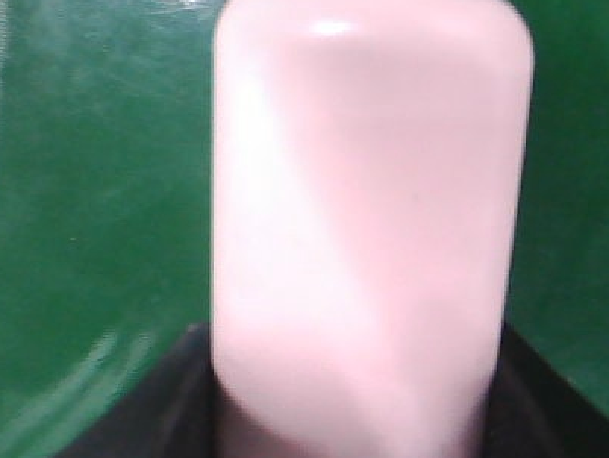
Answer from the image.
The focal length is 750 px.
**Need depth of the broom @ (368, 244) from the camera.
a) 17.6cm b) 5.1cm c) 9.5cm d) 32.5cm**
c) 9.5cm

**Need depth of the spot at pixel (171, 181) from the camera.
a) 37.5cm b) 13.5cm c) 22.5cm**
c) 22.5cm

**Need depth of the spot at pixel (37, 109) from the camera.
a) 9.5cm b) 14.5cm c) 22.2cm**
c) 22.2cm

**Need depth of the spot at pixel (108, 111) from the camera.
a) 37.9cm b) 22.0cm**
b) 22.0cm

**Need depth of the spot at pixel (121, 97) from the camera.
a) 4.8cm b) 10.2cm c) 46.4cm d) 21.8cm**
d) 21.8cm

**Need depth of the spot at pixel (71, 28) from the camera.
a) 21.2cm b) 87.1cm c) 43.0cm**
a) 21.2cm

